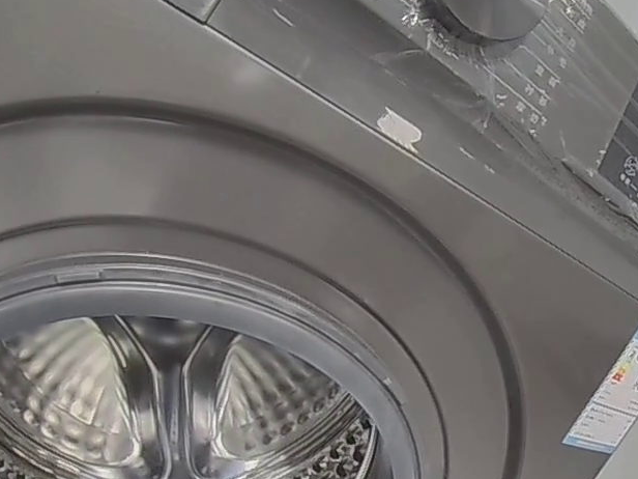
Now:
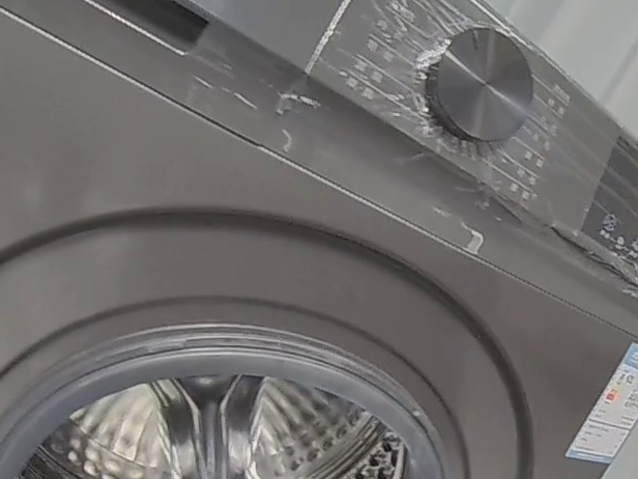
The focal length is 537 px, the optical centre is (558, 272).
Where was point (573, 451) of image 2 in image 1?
[571, 438]
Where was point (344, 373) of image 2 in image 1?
[303, 328]
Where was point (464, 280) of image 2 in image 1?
[455, 223]
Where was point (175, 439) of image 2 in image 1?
[135, 402]
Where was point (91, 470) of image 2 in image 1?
[48, 432]
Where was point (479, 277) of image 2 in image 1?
[473, 219]
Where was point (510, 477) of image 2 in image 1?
[498, 463]
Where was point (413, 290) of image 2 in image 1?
[392, 229]
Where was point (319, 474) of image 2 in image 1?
[291, 449]
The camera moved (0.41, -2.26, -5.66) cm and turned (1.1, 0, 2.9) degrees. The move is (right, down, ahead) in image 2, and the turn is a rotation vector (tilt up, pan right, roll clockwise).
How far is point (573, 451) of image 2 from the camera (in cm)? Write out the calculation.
In image 1: (571, 438)
Lens distortion: small
Corrected for the turn = (571, 438) rotated by (-1.1, 0, -2.9) degrees = (580, 448)
Shift in x = 580 - 573 = 7 px, too small to triangulate
Depth ~ 43.5 cm
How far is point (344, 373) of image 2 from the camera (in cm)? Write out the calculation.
In image 1: (303, 328)
Lens distortion: too large to triangulate
Depth ~ 29.5 cm
